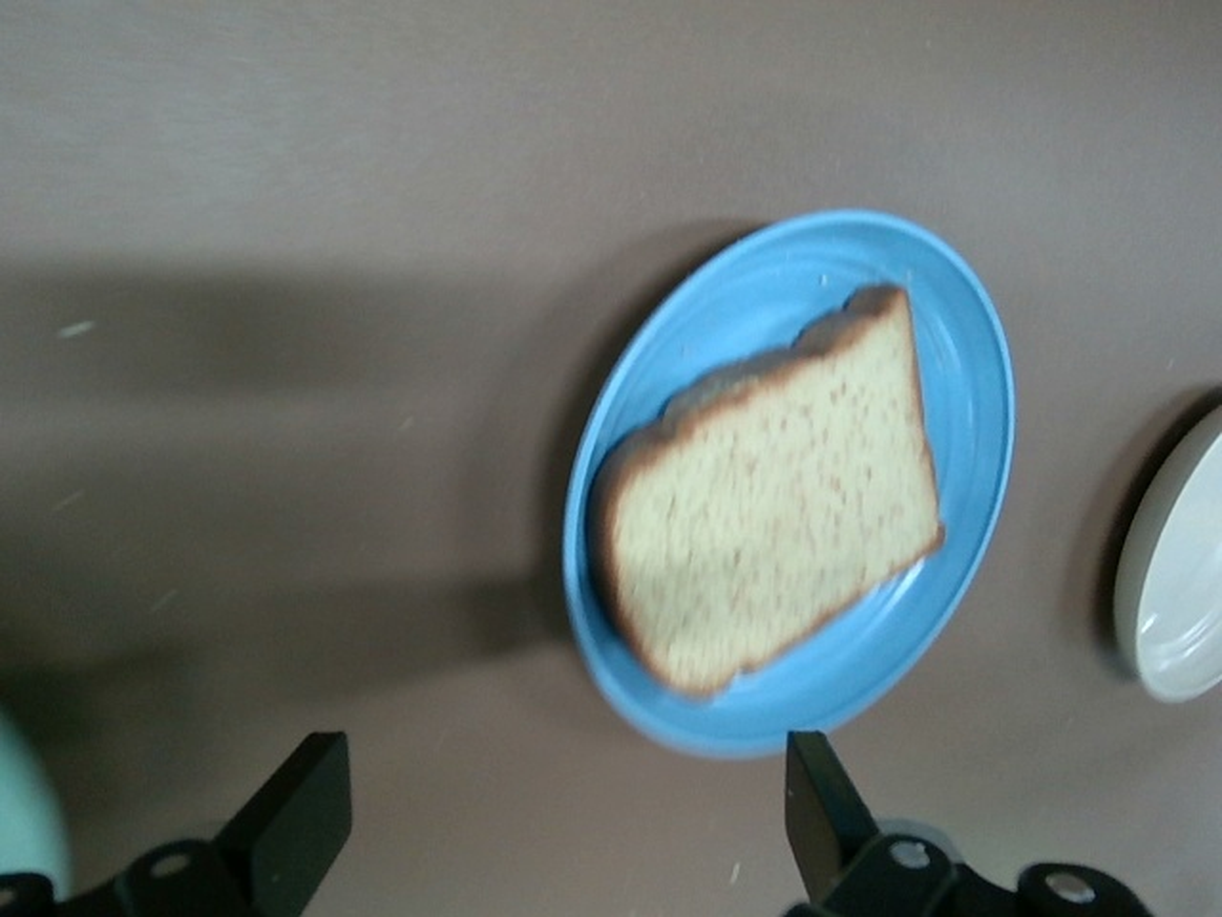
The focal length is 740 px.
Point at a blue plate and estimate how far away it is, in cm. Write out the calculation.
Position in the image: (795, 268)
Endpoints: (658, 740), (915, 226)
Size in the image = √((915 − 658)² + (740 − 226)²) = 575 px
Actual size ≈ 19.8 cm
Distance = focal length × actual size ÷ size in the image = 740 × 19.8 ÷ 575 = 25.5 cm
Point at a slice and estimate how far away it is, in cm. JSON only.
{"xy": [778, 495], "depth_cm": 25.9}
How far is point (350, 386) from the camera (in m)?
0.202
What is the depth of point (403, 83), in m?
0.187
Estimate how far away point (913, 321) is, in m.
0.281
